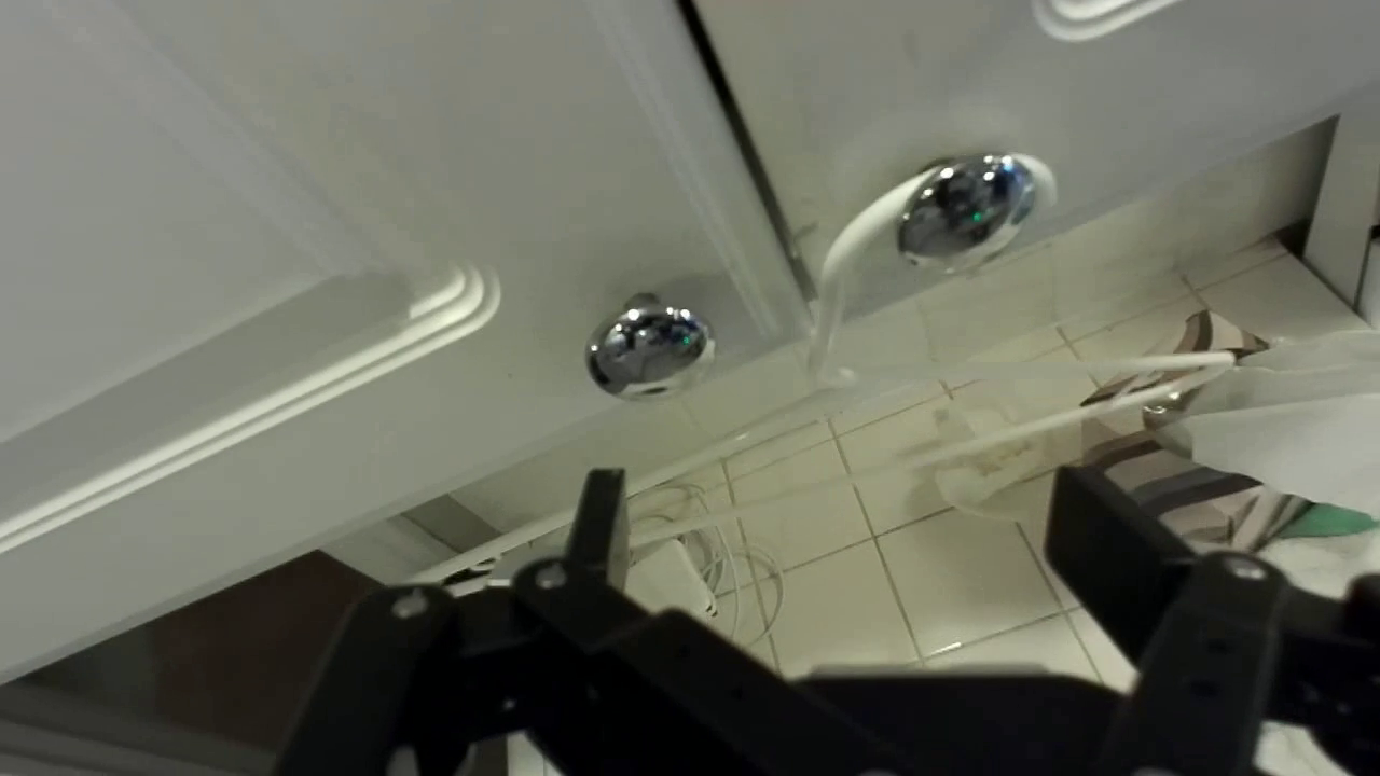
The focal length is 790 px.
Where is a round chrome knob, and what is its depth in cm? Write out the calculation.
Position in the image: (649, 354)
Edge pixels: (605, 390), (694, 315)
Size in pixels = √((694 - 605)² + (390 - 315)²) = 116 px
Physical size ≈ 2.9 cm
Depth = focal length × physical size / size in pixels = 790 × 2.9 / 116 = 19.8 cm
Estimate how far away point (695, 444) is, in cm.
76.1
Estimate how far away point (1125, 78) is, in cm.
17.2
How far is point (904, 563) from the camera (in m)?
0.652
